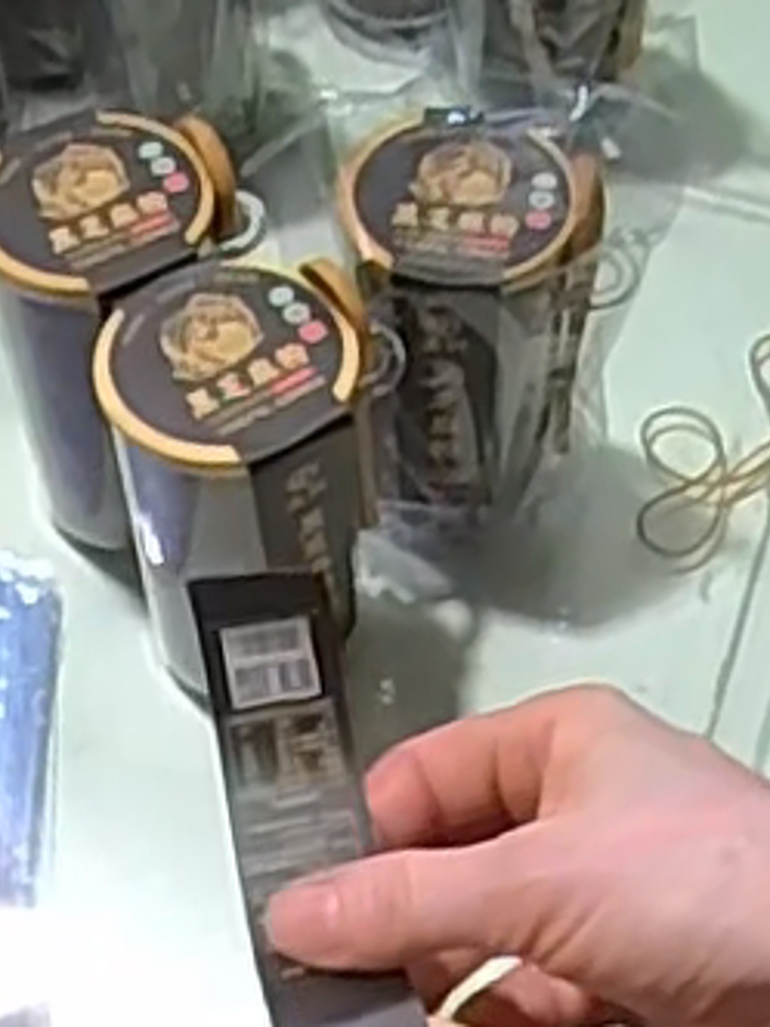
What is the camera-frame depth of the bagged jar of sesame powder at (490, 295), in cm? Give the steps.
Edge pixels: (426, 110), (485, 526)
Physical size across the view ≈ 12.7 cm
Size in the image = sqrt((485 - 426)^2 + (526 - 110)^2) = 420 px
Focal length ≈ 1820 px
Depth = focal length * physical size / size in the image = 1820 * 12.7 / 420 = 55.0 cm
